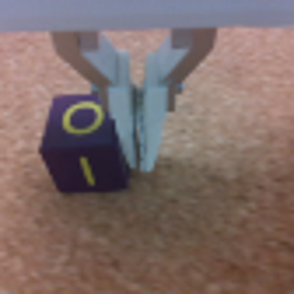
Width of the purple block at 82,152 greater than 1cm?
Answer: Yep.
